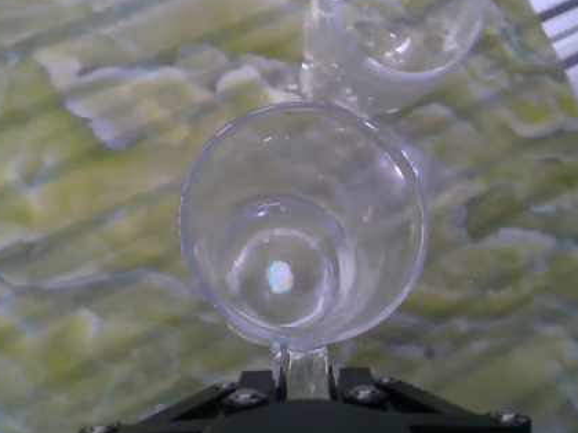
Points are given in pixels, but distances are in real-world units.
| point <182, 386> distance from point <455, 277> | 19.6 centimeters |
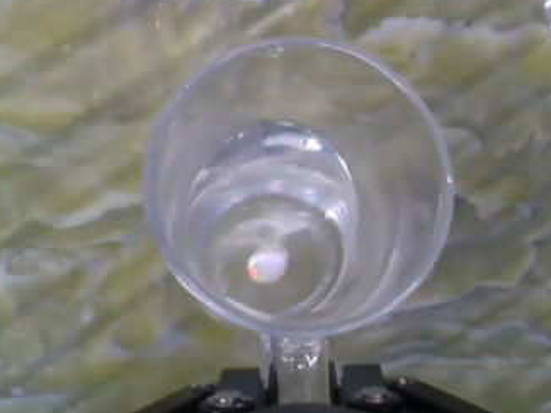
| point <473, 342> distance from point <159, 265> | 27.7 centimeters |
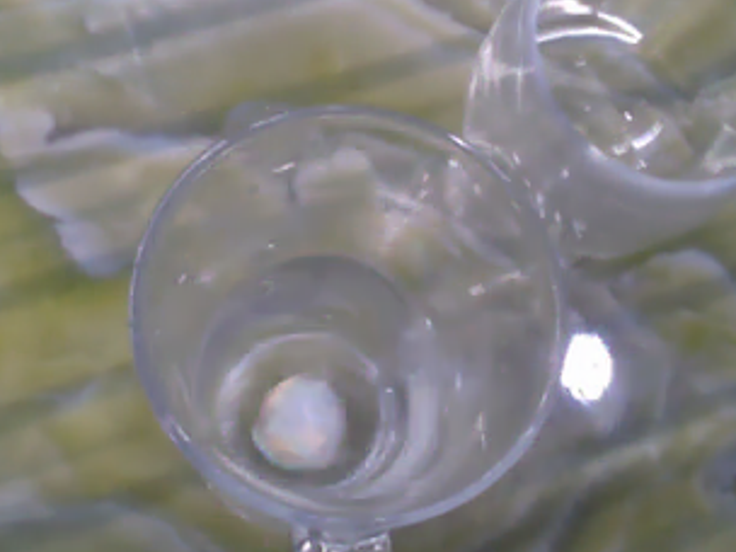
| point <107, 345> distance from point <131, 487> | 4.9 centimeters |
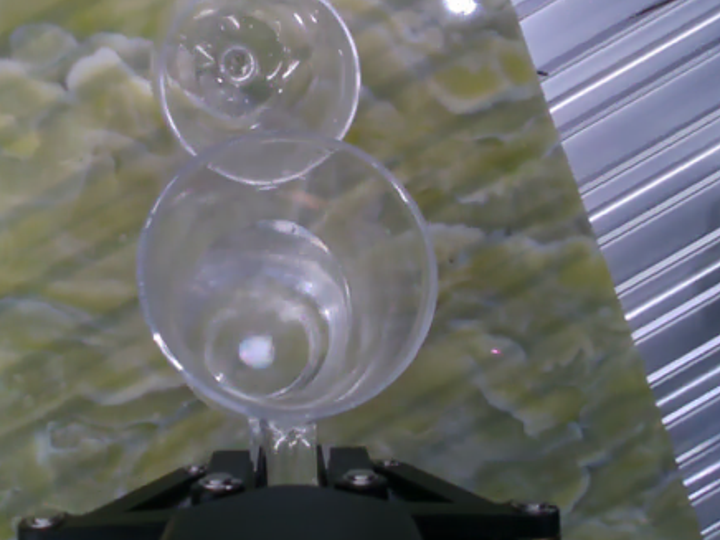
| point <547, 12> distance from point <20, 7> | 28.7 centimeters |
